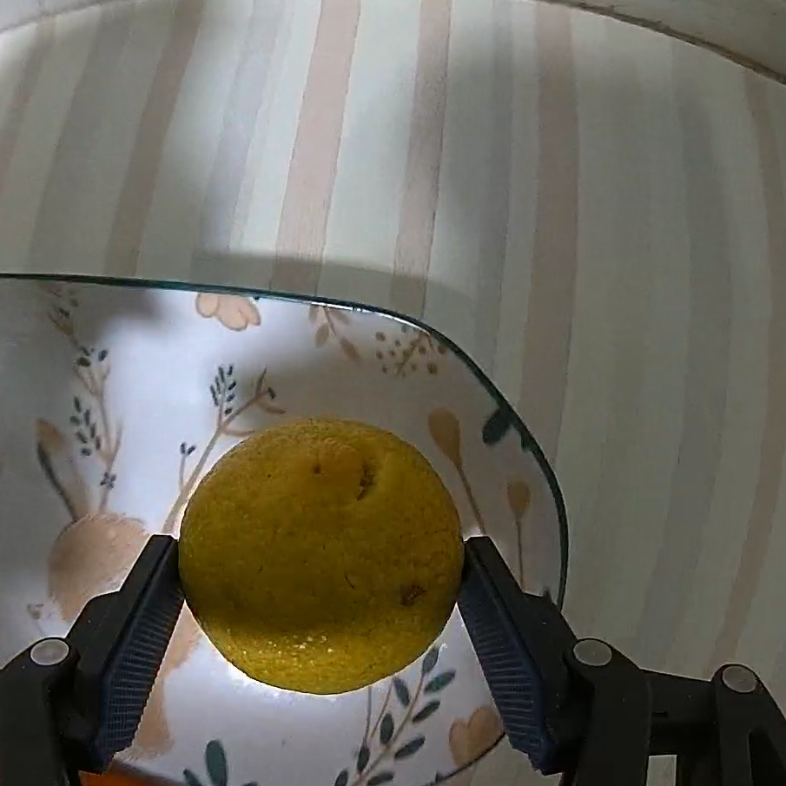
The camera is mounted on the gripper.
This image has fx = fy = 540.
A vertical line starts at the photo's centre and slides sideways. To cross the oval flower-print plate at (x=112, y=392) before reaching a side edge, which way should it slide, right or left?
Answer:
left
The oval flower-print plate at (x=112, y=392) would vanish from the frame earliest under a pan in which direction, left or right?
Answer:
right
